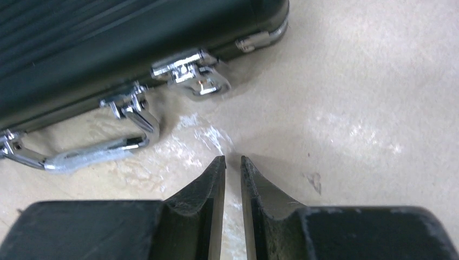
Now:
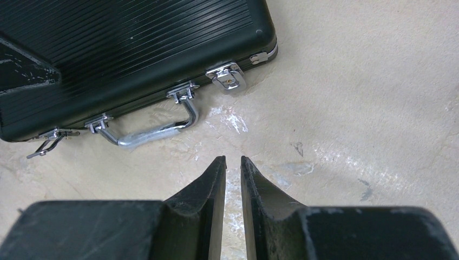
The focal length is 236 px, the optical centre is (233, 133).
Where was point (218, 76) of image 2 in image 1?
[178, 78]
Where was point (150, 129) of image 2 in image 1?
[91, 147]
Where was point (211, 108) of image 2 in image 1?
[180, 117]
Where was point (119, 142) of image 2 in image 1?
[46, 166]
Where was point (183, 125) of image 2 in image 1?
[138, 145]
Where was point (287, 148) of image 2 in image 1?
[297, 181]
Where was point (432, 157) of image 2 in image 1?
out of view
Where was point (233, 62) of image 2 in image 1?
[203, 53]
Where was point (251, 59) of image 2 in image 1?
[239, 46]
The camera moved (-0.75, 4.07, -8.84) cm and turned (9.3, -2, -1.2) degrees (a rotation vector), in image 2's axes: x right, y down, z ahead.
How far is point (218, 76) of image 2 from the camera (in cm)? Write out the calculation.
Match in image 1: (178, 78)
Lens distortion: small
With the camera's turn undone = (178, 78) rotated by (-9.3, 2, 1.2) degrees = (189, 116)
Disparity in y = 116 - 76 = 40 px
Pixels from centre = 116 - 133 = -17 px
Depth = (focal length * move down - pixels from centre * move ahead) / disparity = (236 * 4.07 - (-17) * (-8.84)) / 40 = (960.52 - 150.28) / 40 = 810.24 / 40 = 20.3 cm
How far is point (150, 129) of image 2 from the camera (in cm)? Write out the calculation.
Match in image 1: (91, 147)
Lens distortion: small
With the camera's turn undone = (91, 147) rotated by (-9.3, 2, 1.2) degrees = (98, 183)
Disparity in y = 183 - 129 = 54 px
Pixels from centre = 183 - 133 = 50 px
Depth = (focal length * move down - pixels from centre * move ahead) / disparity = (236 * 4.07 - 50 * (-8.84)) / 54 = (960.52 - (-442)) / 54 = 1402.52 / 54 = 26.0 cm
